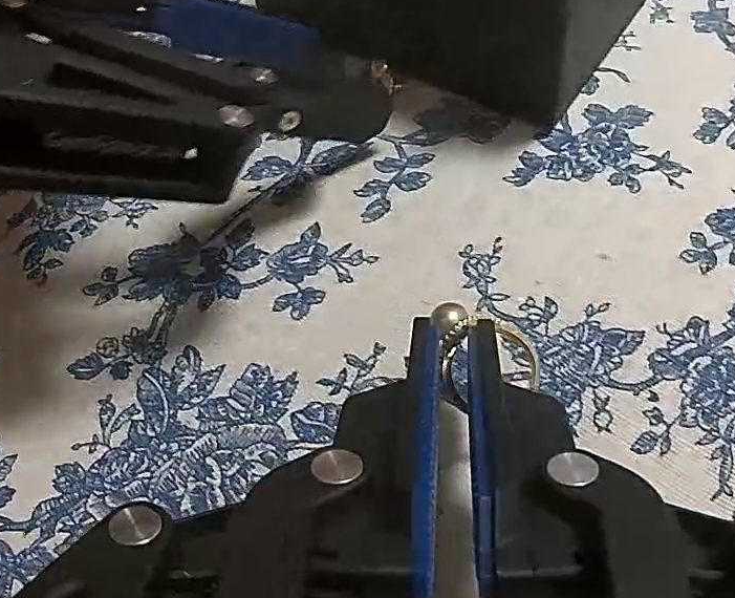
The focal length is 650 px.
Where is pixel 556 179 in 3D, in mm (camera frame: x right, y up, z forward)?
(54, 34, 179)

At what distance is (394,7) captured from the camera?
0.617 feet

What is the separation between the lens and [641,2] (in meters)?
0.218

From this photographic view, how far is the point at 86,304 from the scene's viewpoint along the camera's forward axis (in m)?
0.171

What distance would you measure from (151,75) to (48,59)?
0.084ft

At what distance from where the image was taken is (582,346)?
0.489ft

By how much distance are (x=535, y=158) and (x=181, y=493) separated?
134 mm

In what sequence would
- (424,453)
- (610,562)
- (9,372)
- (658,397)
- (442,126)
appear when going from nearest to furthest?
(610,562) → (424,453) → (658,397) → (9,372) → (442,126)

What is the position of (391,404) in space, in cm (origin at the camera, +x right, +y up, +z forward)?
(0.3, -1.6, 10.0)

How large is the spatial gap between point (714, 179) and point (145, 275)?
6.65 inches

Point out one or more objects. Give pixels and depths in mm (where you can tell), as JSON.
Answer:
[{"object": "square matte black box", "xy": [458, 30], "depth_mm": 180}, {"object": "bead", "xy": [453, 321]}]

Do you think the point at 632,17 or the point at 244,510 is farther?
the point at 632,17

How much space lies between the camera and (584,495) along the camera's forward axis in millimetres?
77

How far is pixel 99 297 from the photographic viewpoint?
0.173 m

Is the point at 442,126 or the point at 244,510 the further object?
the point at 442,126

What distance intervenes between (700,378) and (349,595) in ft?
0.347

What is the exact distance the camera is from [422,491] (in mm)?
84

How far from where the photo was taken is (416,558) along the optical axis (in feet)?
0.245
